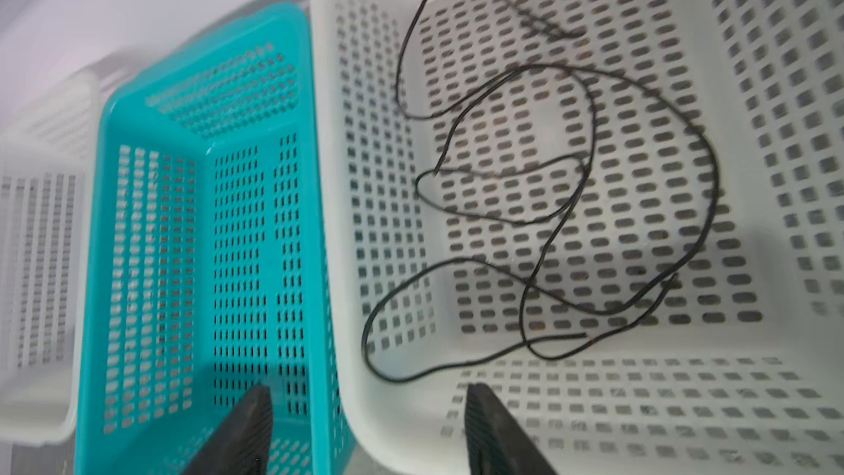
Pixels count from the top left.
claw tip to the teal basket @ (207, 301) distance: 364 mm
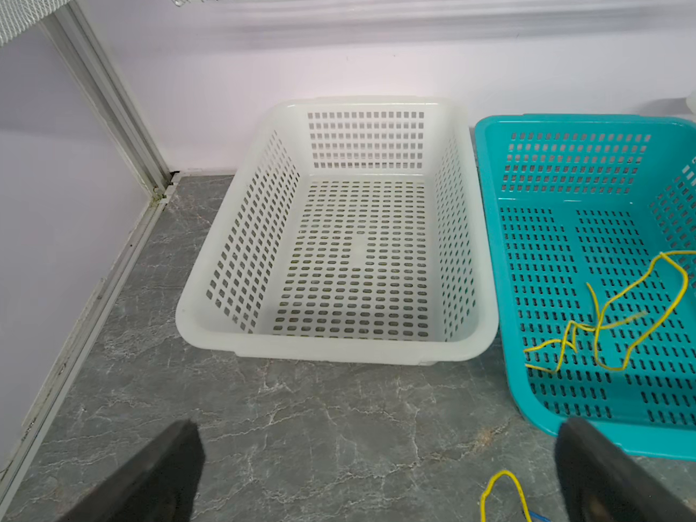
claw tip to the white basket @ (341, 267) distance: 352 mm
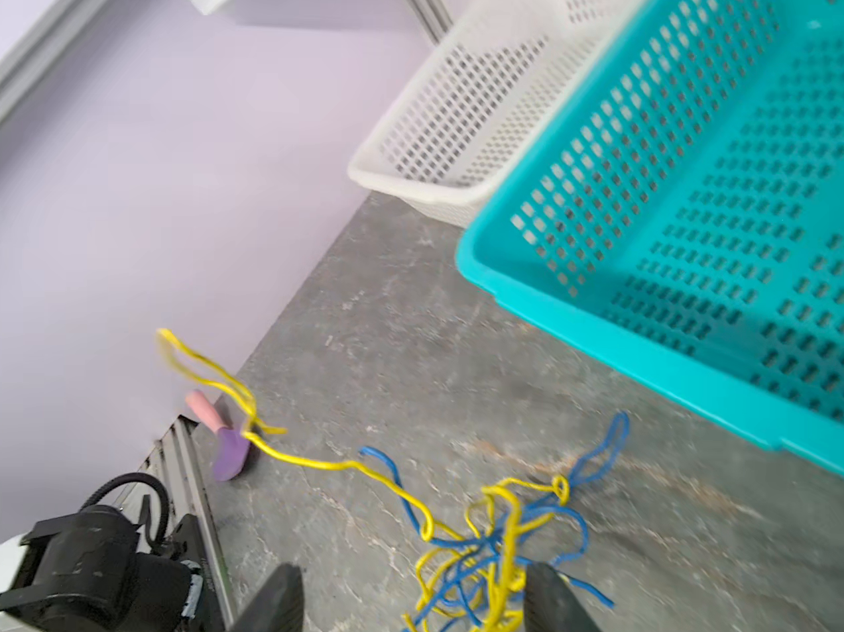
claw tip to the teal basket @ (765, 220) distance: 314 mm
